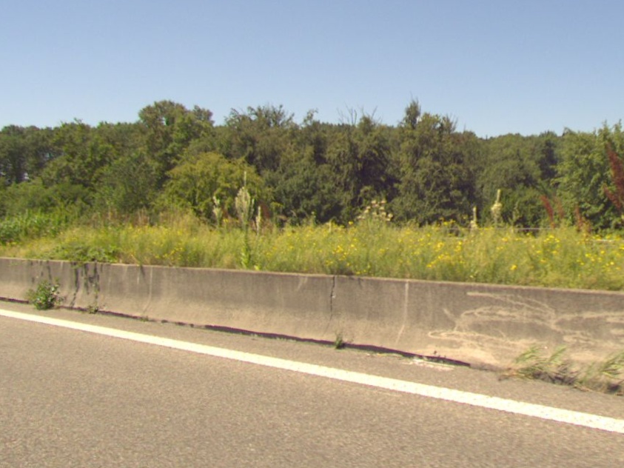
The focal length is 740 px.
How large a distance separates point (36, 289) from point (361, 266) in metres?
8.01

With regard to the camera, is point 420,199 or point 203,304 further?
point 420,199

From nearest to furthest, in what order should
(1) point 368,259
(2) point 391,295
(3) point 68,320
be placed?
(2) point 391,295 → (1) point 368,259 → (3) point 68,320

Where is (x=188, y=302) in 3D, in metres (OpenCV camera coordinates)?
(-1.72, 0.94, 10.79)

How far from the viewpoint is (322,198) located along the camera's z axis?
68.5 meters

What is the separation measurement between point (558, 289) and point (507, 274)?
892 millimetres

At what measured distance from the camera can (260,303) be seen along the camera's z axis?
32.0ft

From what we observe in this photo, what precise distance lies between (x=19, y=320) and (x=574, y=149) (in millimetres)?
26877

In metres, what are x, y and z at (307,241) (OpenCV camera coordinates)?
(-0.04, 0.10, 11.04)

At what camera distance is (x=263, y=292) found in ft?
31.8

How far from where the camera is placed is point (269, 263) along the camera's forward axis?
396 inches

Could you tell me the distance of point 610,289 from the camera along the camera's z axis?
6346mm

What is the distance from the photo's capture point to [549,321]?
668 cm

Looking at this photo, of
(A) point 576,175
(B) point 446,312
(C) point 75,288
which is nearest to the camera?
(B) point 446,312

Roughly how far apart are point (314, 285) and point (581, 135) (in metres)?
27.6

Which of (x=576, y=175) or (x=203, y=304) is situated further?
(x=576, y=175)

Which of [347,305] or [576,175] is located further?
[576,175]

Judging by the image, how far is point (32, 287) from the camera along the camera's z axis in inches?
569

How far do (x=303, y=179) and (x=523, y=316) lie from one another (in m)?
60.9

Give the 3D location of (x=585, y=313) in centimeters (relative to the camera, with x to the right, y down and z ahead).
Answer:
(248, 71, 647)

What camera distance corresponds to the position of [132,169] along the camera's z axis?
8147 cm

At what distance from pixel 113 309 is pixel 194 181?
4452 cm

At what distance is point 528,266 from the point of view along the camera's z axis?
758cm
